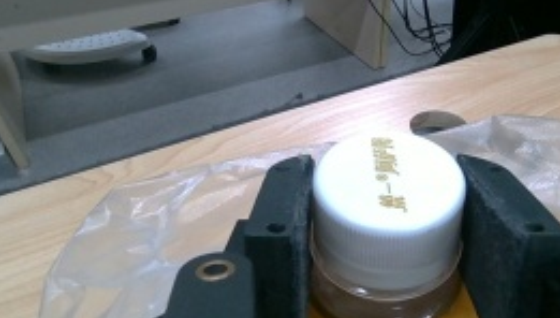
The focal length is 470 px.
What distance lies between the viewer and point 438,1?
1.70m

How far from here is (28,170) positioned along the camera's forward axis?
1358 mm

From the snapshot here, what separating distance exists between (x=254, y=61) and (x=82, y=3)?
2.266ft

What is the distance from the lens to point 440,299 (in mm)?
80

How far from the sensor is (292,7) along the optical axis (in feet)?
7.11

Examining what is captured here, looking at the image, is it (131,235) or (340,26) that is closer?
(131,235)

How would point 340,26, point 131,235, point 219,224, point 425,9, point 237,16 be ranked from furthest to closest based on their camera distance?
point 237,16
point 340,26
point 425,9
point 219,224
point 131,235

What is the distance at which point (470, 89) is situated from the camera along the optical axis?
425 mm

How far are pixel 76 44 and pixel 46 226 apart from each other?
4.943 feet

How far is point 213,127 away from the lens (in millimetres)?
1466

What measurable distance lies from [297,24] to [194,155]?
1.74 m

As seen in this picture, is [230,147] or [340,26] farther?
[340,26]

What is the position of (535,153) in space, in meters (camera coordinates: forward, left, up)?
(0.218, -0.127, 0.003)

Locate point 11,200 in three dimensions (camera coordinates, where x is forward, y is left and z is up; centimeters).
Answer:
(34.5, 18.4, -2.9)

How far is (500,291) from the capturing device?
7.1 cm

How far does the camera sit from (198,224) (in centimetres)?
21.5

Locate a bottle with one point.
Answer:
(391,194)

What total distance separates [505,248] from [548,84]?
427 mm
